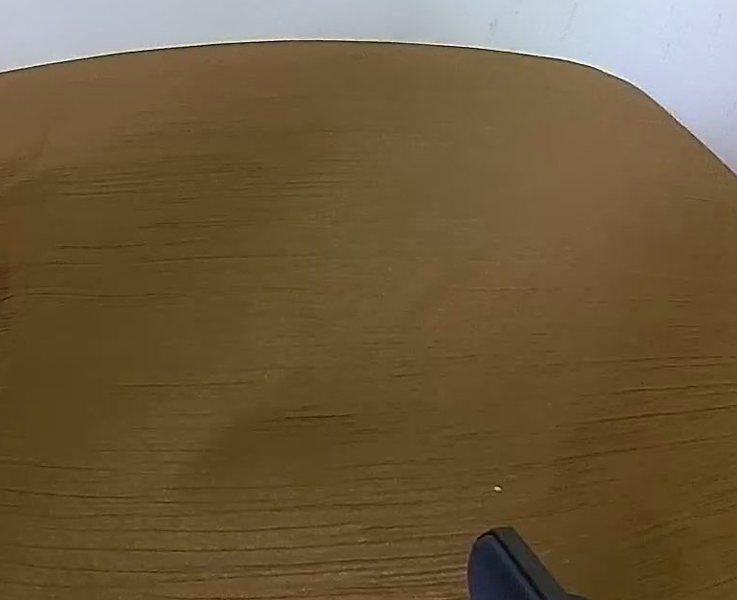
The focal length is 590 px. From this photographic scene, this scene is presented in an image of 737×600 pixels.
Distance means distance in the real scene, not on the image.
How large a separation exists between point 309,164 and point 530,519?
19.3cm

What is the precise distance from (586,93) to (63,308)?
16.17 inches

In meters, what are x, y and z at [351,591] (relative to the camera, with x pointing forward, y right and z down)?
(0.134, -0.001, 0.071)

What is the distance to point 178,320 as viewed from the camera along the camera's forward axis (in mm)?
193

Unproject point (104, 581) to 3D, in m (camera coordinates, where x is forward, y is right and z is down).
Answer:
(0.122, -0.062, 0.070)

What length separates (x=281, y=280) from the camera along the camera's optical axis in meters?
0.215

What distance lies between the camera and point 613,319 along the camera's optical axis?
224 mm

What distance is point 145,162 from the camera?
270mm

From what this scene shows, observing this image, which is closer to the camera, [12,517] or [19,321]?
[12,517]

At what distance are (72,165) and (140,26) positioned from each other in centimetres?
22.5

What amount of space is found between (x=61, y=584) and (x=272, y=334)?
0.105 m

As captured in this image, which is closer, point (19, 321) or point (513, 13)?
point (19, 321)

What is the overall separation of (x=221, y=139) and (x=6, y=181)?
114 millimetres

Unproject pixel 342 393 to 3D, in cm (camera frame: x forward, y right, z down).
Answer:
(18.1, -0.8, 2.9)

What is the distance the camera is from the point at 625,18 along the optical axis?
0.492 metres

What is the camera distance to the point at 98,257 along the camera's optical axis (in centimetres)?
21.4

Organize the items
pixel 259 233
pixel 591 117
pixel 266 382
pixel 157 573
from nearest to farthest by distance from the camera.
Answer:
pixel 157 573
pixel 266 382
pixel 259 233
pixel 591 117

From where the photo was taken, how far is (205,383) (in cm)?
17.5

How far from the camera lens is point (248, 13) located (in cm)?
43.9

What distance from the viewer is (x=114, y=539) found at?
0.432 feet

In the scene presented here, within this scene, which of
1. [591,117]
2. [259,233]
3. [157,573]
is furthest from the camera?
[591,117]

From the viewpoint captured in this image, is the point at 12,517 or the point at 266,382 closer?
the point at 12,517

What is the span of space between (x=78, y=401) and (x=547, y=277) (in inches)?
7.22
